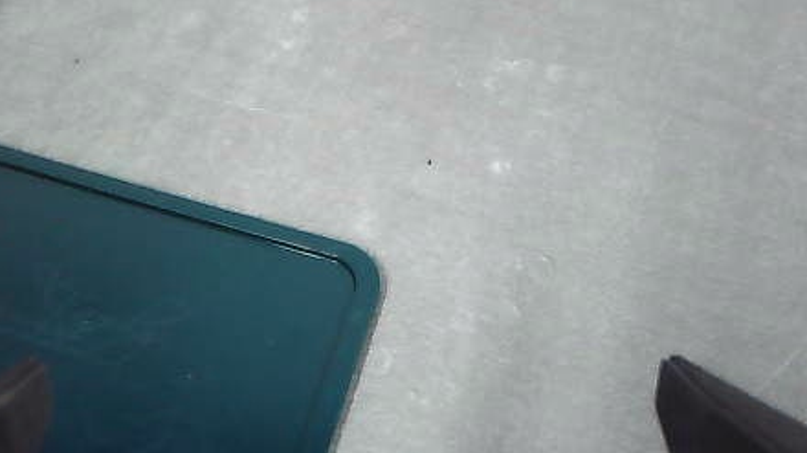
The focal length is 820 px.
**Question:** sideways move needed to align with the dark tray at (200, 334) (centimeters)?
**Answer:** Roughly 7.5 cm left for the dark tray at (200, 334).

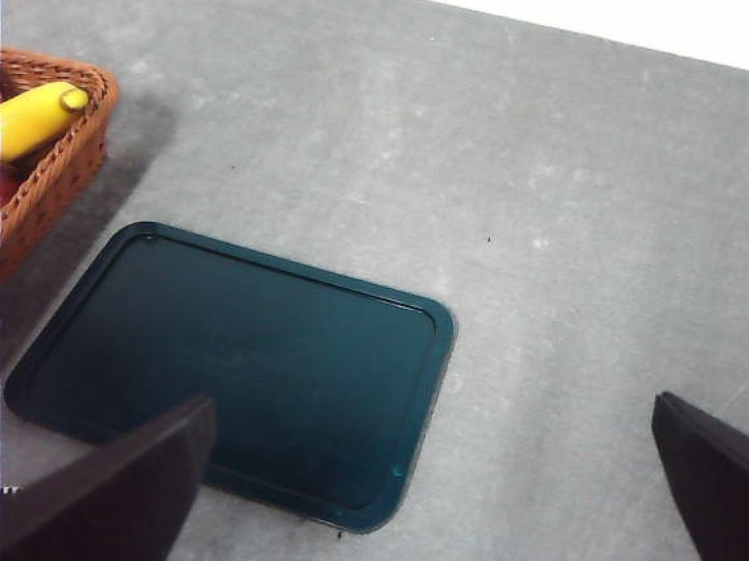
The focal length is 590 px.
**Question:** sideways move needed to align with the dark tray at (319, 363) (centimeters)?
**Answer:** Roughly 7.9 cm left for the dark tray at (319, 363).

